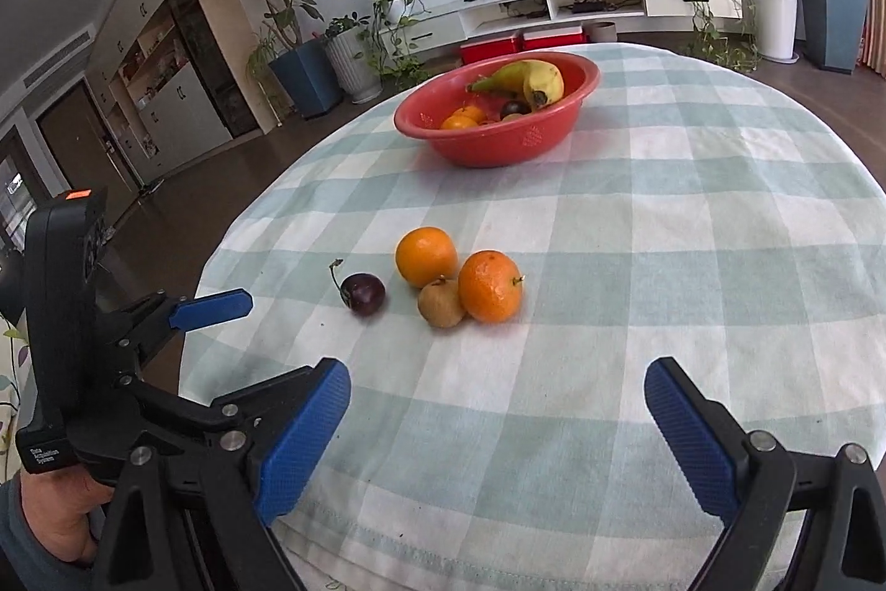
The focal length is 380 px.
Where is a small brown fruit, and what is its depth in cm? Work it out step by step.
Location: (441, 307)
Opposite edges: (434, 282), (447, 328)
Size in pixels = sqrt((447 - 434)**2 + (328 - 282)**2) = 48 px
True size ~ 2.7 cm
Distance from the camera = focal length * true size / size in pixels = 380 * 2.7 / 48 = 21.4 cm
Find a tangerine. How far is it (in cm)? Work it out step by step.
Location: (489, 282)
Opposite edges: (491, 250), (491, 322)
Size in pixels = 322 - 250 = 72 px
True size ~ 3.8 cm
Distance from the camera = focal length * true size / size in pixels = 380 * 3.8 / 72 = 20.1 cm
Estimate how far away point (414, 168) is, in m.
0.364
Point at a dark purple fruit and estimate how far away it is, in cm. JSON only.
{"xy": [362, 290], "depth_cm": 23.1}
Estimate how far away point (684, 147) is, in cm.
28.4
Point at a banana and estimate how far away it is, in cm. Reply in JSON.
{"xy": [534, 80], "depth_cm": 25.8}
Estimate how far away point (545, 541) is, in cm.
12.1
